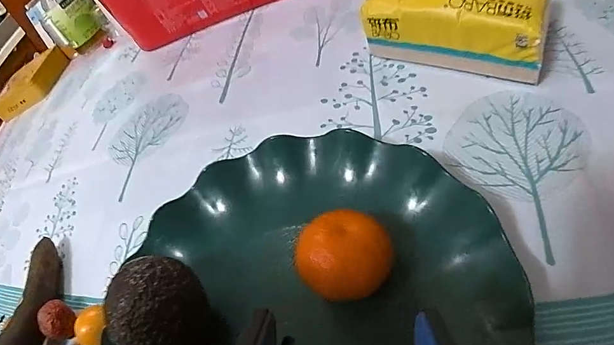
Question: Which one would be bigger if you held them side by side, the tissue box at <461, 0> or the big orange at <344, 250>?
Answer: The tissue box.

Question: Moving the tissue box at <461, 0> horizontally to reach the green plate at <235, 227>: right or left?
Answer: Left.

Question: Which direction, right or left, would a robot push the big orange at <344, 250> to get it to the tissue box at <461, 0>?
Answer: Right.

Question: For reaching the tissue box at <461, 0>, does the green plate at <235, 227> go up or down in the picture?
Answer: Up.

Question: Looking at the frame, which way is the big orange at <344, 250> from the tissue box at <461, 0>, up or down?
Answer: Down.

